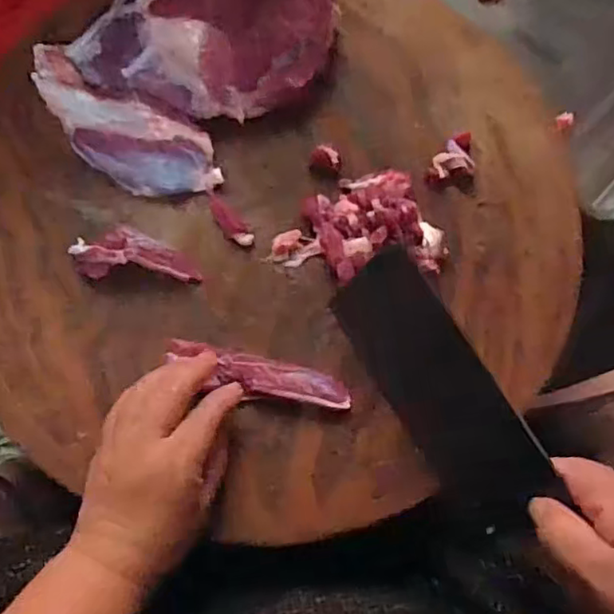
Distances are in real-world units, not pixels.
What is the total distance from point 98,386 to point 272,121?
0.24 m

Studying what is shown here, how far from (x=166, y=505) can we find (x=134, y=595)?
5.0cm

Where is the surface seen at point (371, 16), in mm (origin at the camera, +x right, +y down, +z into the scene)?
(52, -234, 530)

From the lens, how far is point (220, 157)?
1.580ft

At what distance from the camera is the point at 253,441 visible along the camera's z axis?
432mm

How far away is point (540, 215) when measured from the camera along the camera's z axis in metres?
0.49

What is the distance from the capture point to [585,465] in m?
0.34

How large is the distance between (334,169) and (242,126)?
7.9cm

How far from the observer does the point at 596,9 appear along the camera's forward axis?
72.8 cm

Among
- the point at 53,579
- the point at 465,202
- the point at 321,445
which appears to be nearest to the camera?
the point at 53,579

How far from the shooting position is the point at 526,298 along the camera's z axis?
46.8cm

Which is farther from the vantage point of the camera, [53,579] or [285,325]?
[285,325]

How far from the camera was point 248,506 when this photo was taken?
16.21 inches

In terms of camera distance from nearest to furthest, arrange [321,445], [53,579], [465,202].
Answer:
1. [53,579]
2. [321,445]
3. [465,202]

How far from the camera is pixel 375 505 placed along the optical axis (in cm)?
41.7

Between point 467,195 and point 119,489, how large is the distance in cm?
32.8

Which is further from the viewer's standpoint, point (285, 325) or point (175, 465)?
point (285, 325)

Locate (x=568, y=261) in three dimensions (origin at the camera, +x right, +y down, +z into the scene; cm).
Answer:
(19.1, -3.3, 47.8)

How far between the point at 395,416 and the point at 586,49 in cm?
53.0

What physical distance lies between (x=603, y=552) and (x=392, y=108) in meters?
0.35

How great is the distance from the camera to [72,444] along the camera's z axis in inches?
16.36

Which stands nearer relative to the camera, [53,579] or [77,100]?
[53,579]

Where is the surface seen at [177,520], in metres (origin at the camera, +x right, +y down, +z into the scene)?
(-0.075, 0.123, 0.350)
